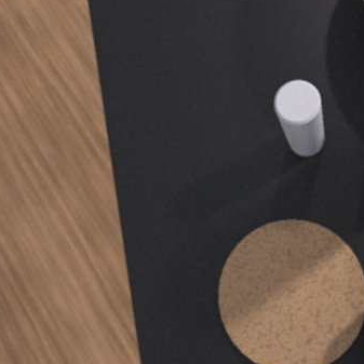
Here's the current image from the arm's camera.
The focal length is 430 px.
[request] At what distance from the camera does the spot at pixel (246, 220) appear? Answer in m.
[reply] Approx. 0.304 m
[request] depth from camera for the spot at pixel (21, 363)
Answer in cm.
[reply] Approx. 34.3 cm
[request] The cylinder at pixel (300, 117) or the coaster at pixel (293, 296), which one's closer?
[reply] The cylinder
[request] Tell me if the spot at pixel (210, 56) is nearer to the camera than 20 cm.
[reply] No
